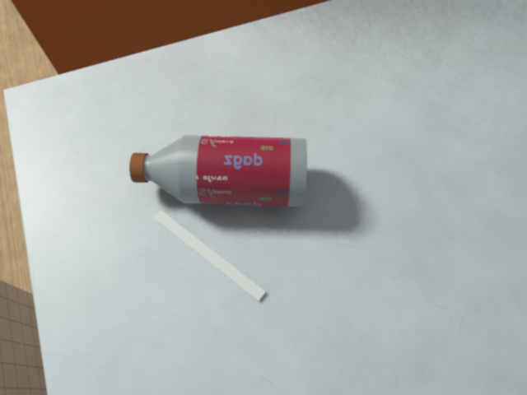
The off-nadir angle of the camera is 25°.
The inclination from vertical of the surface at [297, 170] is 64°.
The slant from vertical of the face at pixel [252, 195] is 18°.
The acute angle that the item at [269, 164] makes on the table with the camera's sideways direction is 2°.
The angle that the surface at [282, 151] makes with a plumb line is 85°.
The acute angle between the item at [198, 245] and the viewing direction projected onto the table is 52°.
